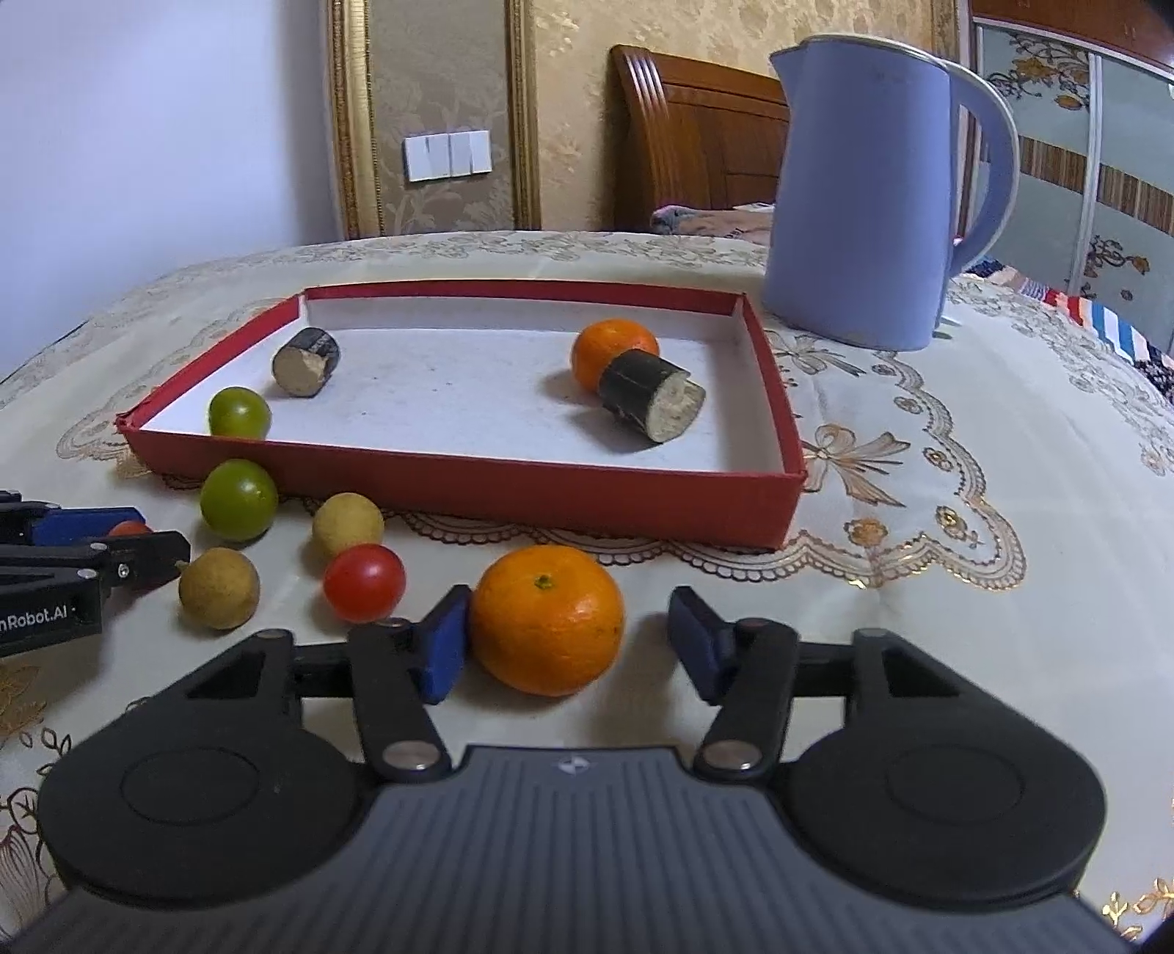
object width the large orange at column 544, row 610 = 3.6 cm
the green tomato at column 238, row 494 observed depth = 18.1 cm
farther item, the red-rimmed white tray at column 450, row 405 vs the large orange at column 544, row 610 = the red-rimmed white tray
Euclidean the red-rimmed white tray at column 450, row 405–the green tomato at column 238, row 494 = 12.0 cm
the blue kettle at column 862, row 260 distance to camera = 32.0 cm
